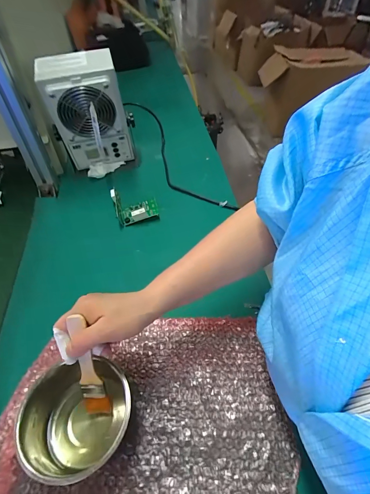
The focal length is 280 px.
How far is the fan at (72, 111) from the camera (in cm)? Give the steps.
Edges: (61, 54), (89, 168)
True size ≈ 27.1 cm
Apparent size = √((89 − 61)² + (168 − 54)²) = 117 px
Depth = focal length × true size ÷ apparent size = 280 × 27.1 ÷ 117 = 64.9 cm
